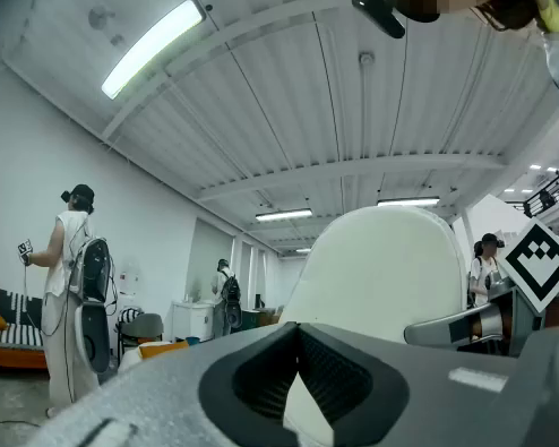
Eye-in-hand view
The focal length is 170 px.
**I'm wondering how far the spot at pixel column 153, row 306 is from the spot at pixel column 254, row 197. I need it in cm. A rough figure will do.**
271 cm

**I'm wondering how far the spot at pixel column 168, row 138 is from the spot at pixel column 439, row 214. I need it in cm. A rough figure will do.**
569 cm

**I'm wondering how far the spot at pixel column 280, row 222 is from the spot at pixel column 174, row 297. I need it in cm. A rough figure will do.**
303 cm

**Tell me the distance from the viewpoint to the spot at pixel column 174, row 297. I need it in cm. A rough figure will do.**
269 cm

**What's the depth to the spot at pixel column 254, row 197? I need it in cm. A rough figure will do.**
358 cm

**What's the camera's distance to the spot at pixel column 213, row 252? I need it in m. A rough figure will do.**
3.91 m

